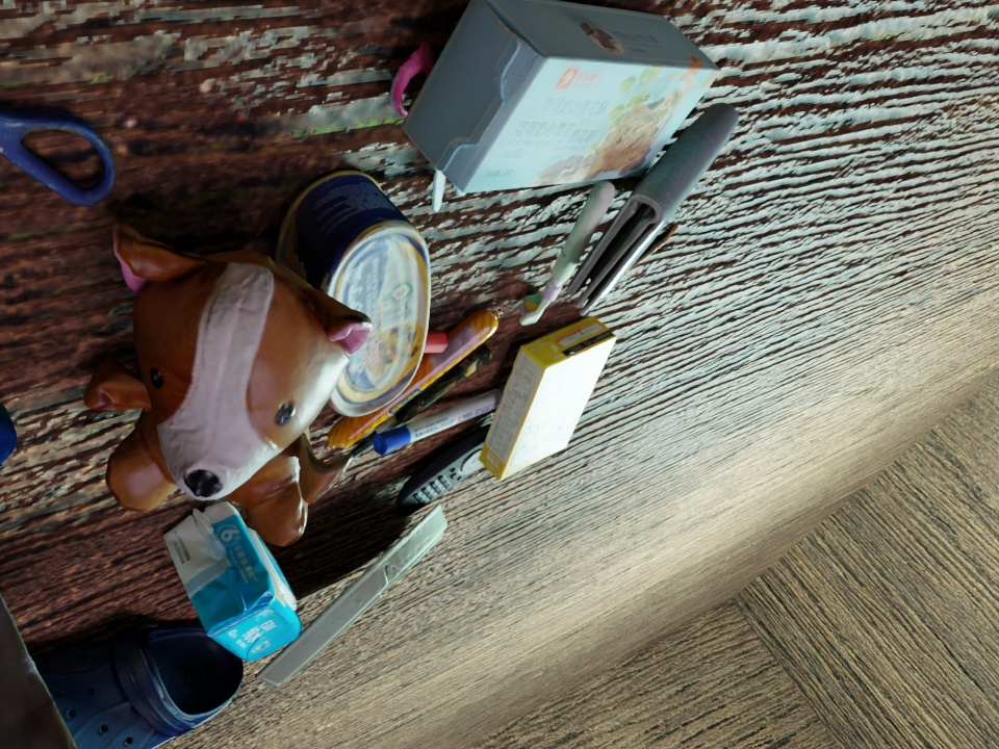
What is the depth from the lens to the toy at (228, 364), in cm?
47.8
